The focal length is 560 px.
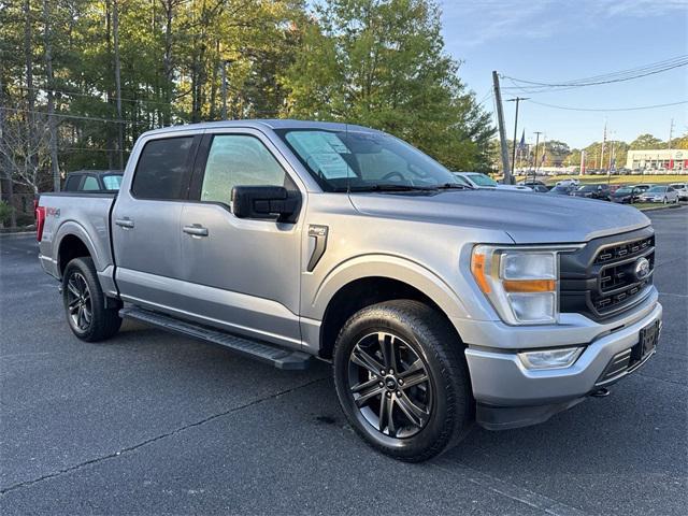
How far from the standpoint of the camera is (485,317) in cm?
263

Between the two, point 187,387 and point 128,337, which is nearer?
point 187,387

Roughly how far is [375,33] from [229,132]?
17303 mm

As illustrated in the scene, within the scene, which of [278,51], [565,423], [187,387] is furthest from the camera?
[278,51]

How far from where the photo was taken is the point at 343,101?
1939 centimetres

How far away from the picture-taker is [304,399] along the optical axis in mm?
3969

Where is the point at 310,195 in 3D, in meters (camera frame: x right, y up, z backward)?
(-0.21, 0.38, -3.41)

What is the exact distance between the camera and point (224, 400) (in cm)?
393

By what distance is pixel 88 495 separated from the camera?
9.03 ft

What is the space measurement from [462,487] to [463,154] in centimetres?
2067

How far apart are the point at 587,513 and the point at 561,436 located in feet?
2.67

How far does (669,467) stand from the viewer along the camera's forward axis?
299 centimetres

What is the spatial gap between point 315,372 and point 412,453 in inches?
65.6

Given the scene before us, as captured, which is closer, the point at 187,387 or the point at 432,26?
the point at 187,387

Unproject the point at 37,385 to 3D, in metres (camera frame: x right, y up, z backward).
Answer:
(-2.32, -0.96, -4.23)

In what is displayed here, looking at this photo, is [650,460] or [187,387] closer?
[650,460]

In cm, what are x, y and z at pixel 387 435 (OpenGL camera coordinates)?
(24, -100, -313)

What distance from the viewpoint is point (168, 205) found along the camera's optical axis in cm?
432

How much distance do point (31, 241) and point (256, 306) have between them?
50.6 ft

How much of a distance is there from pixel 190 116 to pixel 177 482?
34210 millimetres

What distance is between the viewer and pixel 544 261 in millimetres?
2648

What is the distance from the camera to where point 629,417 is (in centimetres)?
361

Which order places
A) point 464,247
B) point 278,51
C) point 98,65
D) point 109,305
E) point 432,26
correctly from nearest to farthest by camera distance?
1. point 464,247
2. point 109,305
3. point 432,26
4. point 98,65
5. point 278,51
